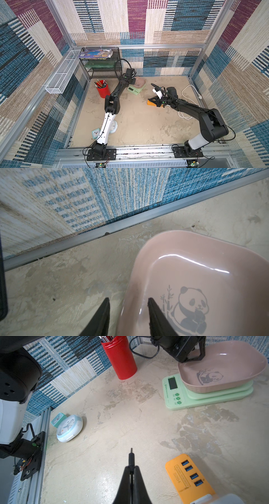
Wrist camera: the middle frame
For the next grasp on the pink tray at <204, 262>, shift left or shift right?
Right.
what's the forward distance to the pink tray at <204, 262> from the fingertips along the approach axis
[m]
About 0.043 metres.
quick one: wrist camera frame, up or down for the fingers to point at the pink tray at <204, 262>
Up.
